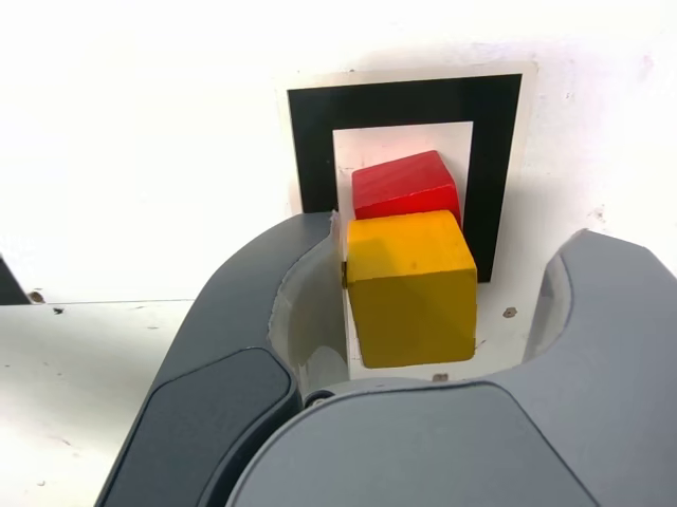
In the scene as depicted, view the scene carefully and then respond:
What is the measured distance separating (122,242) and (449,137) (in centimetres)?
17.3

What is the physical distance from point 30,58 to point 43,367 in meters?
0.199

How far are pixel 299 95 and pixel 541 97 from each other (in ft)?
0.333

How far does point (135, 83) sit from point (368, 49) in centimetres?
9.9

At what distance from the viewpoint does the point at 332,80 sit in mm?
172

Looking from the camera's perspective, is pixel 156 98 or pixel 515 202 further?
pixel 515 202

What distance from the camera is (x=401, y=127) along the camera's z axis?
0.181m

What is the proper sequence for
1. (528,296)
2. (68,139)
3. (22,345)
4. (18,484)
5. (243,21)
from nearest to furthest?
(243,21), (68,139), (528,296), (22,345), (18,484)

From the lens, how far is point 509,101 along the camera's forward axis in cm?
17.4

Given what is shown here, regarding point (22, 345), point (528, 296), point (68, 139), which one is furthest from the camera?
point (22, 345)

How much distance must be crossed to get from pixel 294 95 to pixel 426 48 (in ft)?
0.187

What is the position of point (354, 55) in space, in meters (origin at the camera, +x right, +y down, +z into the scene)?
(0.008, -0.080, 0.166)

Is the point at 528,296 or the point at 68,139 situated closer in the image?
the point at 68,139

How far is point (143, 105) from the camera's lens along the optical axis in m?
0.179

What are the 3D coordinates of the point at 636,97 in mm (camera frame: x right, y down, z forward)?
(126, -66, 171)

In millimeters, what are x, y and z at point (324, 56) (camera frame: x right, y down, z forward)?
(-5, -80, 167)

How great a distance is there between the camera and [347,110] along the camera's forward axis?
0.583 feet

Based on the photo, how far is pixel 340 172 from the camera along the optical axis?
19.3 centimetres

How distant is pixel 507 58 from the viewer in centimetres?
16.5

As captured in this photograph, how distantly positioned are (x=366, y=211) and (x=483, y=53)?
3.13 inches

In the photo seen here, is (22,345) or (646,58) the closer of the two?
(646,58)

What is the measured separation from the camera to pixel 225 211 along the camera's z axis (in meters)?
0.206

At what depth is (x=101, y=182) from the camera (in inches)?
7.86
